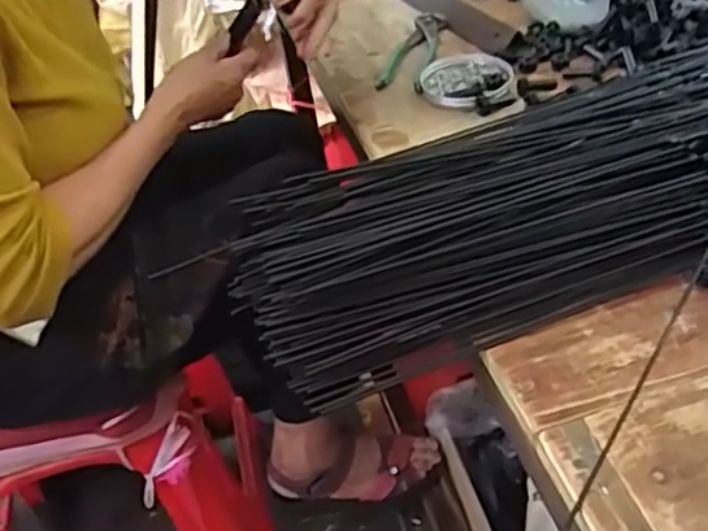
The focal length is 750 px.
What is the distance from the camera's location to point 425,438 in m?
1.077

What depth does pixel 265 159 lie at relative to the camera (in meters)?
0.884

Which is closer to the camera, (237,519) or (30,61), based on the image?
(30,61)

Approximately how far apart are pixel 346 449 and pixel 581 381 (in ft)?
1.903

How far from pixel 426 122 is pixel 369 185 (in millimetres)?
167

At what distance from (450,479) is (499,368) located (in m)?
0.626

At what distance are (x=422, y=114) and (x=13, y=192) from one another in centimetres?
35.8

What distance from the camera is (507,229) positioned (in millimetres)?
509

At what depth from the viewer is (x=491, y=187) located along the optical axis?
53.9cm

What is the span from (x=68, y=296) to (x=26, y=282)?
0.119 m

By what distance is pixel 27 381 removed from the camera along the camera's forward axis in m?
0.750

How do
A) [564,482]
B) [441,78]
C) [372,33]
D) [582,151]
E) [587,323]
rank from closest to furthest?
1. [564,482]
2. [587,323]
3. [582,151]
4. [441,78]
5. [372,33]

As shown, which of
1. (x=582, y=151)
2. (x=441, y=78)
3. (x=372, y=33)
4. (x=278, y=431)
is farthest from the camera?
(x=278, y=431)

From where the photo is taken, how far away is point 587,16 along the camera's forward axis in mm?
758

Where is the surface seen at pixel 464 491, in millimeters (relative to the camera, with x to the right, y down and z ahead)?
(153, 310, 1037)

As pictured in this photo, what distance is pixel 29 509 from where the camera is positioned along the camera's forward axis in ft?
4.158

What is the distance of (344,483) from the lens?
1021 millimetres

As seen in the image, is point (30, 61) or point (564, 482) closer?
point (564, 482)

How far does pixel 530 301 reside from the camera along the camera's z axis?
49.4cm

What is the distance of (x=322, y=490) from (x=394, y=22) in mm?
600

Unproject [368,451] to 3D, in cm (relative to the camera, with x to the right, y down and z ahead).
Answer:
(2.1, 25.3, 103.8)

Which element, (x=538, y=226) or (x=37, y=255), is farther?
(x=37, y=255)

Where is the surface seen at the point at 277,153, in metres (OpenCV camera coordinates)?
(-0.089, -0.131, 0.889)
